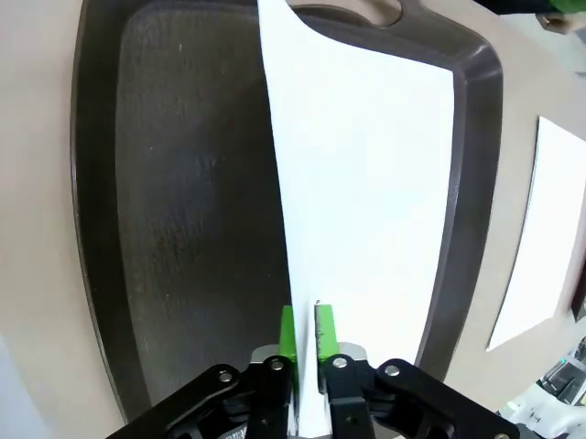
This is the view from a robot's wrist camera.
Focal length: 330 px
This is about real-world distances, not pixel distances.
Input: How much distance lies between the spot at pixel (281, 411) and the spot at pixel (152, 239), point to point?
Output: Approximately 131 millimeters
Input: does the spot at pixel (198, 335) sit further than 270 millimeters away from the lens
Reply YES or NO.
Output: NO
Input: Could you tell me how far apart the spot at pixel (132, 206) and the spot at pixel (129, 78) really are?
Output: Approximately 70 millimeters
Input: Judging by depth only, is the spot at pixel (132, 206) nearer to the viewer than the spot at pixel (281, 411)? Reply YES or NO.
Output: NO
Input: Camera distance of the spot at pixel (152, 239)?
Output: Approximately 176 millimeters
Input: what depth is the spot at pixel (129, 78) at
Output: Approximately 149 millimeters
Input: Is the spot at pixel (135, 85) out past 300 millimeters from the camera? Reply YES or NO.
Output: NO
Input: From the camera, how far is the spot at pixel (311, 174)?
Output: Approximately 200 millimeters
